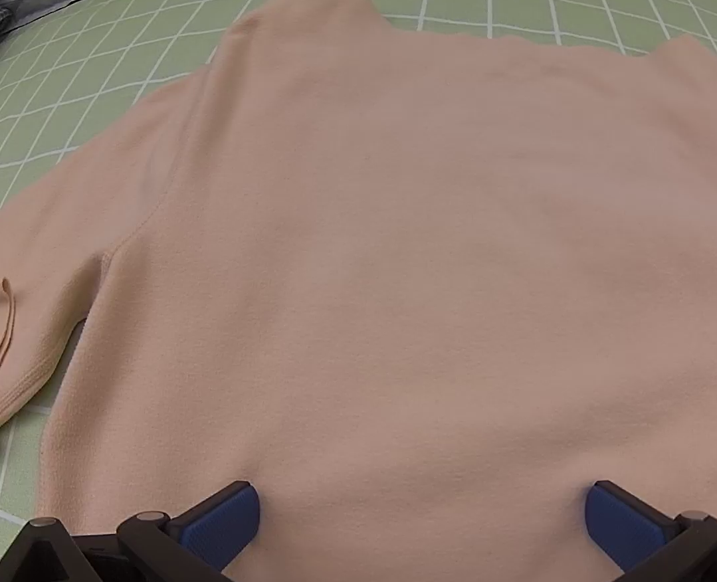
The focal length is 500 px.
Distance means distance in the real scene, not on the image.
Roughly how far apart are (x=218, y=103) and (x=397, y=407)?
6.87 inches

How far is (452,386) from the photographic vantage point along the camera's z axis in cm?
15.2

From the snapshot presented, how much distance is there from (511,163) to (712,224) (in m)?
0.091

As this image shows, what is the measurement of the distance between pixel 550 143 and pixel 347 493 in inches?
6.33

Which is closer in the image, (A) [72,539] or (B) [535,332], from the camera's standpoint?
(A) [72,539]

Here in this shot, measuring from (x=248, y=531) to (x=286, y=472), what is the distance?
0.025 meters

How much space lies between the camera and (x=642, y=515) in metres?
0.091

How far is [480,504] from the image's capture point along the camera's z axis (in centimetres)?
13.4

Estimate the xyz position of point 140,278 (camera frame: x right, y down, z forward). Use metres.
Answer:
(-0.084, -0.007, 0.179)

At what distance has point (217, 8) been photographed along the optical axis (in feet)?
0.940

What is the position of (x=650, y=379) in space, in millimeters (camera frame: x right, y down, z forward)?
(97, 27, 144)

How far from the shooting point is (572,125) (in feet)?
0.655

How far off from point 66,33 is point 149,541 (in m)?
0.417

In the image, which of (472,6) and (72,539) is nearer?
(72,539)

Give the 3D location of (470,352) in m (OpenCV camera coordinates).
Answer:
(0.036, 0.020, 0.157)

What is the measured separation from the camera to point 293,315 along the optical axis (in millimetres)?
171

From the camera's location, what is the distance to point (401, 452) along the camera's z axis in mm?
144

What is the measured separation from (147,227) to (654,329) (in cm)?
20.1

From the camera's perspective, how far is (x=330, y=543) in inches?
5.27

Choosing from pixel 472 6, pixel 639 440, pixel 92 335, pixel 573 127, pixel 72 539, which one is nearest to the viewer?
pixel 72 539

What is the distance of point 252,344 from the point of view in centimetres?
16.8

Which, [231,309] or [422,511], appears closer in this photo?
[422,511]

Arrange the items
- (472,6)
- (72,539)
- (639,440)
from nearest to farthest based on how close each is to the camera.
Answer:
1. (72,539)
2. (639,440)
3. (472,6)
